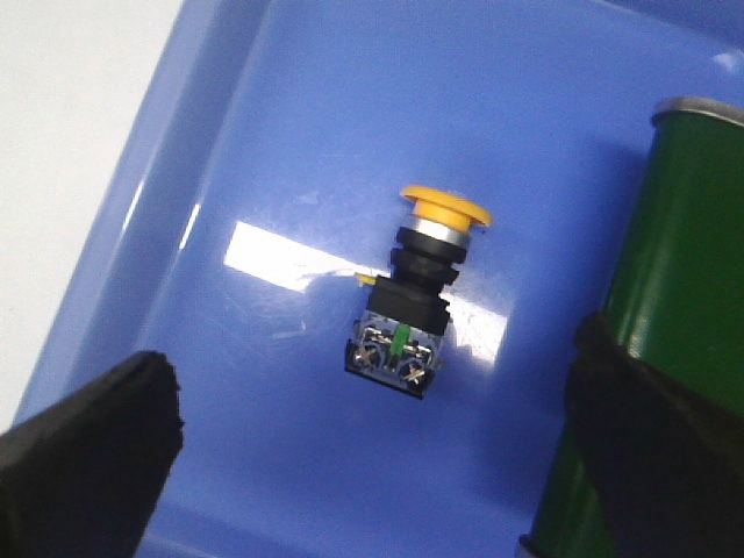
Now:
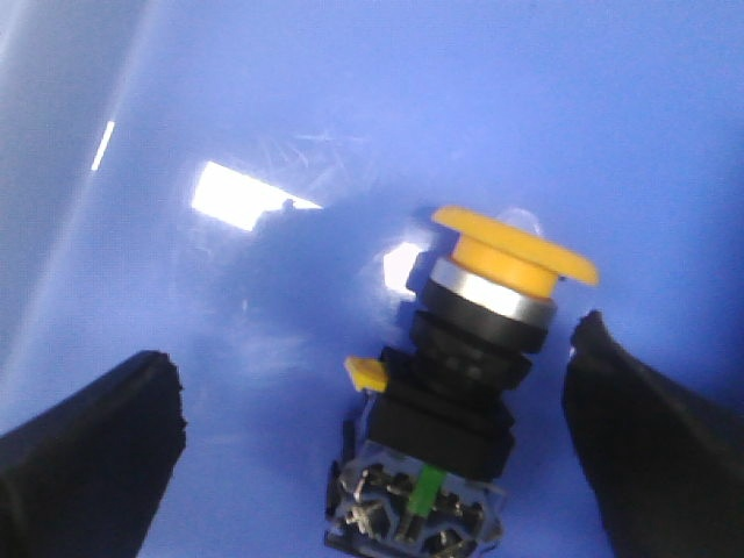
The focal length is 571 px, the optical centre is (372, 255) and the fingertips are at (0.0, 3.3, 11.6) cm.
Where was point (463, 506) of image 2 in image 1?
[421, 347]
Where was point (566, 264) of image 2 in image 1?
[473, 210]
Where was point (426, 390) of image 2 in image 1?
[398, 283]
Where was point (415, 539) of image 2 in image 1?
[395, 368]
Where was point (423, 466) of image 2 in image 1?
[398, 324]
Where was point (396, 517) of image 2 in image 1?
[384, 356]
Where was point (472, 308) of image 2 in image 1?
[422, 236]
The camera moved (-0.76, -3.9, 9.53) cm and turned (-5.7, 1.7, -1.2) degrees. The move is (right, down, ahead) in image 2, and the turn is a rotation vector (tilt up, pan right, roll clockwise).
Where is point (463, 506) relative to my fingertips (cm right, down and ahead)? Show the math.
Match in image 1: (421, 347)
Lens distortion: small
Corrected for the turn = (421, 347) rotated by (5.7, -1.7, 1.2) degrees = (402, 290)
Disparity in y = 290 - 506 = -216 px
Pixels from centre = 290 - 255 = 35 px
Depth = (focal length * move down - pixels from centre * move ahead) / disparity = (571 * (-3.9) - 35 * 9.53) / (-216) = (-2226.9 - 333.55) / (-216) = -2560.45 / (-216) = 11.9 cm
Right of the camera = (x - centre x) * depth / focal length = (463 - 372) * 11.9 / 571 = 1.9 cm
Down from the camera = (y - centre y) * depth / focal length = (506 - 255) * 11.9 / 571 = 5.2 cm
Offset = (right, down, depth) - fingertips = (1.9, 5.2, 11.9) - (0.0, 3.3, 11.6) = (1.9, 1.9, 0.3) cm
Between the fingers? maybe
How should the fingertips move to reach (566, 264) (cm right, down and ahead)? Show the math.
Match in image 1: (473, 210)
Lens distortion: small
Corrected for the turn = (473, 210) rotated by (5.7, -1.7, 1.2) degrees = (458, 155)
Disparity in y = 155 - 264 = -109 px
Pixels from centre = 155 - 255 = -100 px
Depth = (focal length * move down - pixels from centre * move ahead) / disparity = (571 * (-3.9) - (-100) * 9.53) / (-109) = (-2226.9 - (-953)) / (-109) = -1273.9 / (-109) = 11.7 cm
Right of the camera = (x - centre x) * depth / focal length = (566 - 372) * 11.7 / 571 = 4.0 cm
Down from the camera = (y - centre y) * depth / focal length = (264 - 255) * 11.7 / 571 = 0.2 cm
Offset = (right, down, depth) - fingertips = (4.0, 0.2, 11.7) - (0.0, 3.3, 11.6) = (4.0, -3.1, 0.1) cm
Between the fingers? no
